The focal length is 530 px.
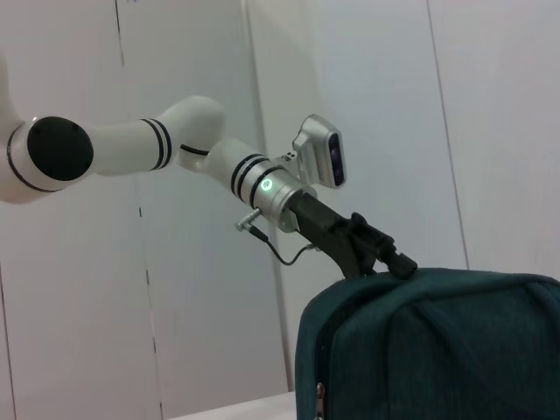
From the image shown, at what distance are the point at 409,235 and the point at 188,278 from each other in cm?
71.2

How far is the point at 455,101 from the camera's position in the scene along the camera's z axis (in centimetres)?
72.0

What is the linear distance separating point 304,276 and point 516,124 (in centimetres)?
71.7

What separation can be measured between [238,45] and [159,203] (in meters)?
0.49

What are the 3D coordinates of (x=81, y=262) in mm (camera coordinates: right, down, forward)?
(-510, 129, 1334)

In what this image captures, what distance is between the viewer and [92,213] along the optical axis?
4.440 ft

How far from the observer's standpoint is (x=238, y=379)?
4.573ft

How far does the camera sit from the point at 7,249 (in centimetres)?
130.1

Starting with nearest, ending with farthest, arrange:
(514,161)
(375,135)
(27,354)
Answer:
(514,161) → (375,135) → (27,354)

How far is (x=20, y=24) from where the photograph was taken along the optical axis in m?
1.37

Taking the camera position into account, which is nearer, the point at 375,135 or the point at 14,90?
the point at 375,135

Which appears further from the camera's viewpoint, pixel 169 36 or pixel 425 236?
pixel 169 36

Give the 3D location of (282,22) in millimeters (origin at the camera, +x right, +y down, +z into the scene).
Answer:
(-9, -430, 1212)

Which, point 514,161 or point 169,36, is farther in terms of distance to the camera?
point 169,36

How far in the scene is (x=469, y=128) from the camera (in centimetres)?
70.2

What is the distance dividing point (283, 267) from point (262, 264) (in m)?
0.07

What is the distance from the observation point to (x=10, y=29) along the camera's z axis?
135.7 centimetres

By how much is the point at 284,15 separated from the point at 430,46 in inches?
20.90

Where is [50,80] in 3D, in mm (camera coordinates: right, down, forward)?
(-601, -333, 1365)

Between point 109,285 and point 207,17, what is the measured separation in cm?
76.9

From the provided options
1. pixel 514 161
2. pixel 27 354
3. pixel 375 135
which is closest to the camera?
pixel 514 161

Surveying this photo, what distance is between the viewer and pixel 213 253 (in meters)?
1.40

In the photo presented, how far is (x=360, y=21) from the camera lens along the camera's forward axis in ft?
2.98
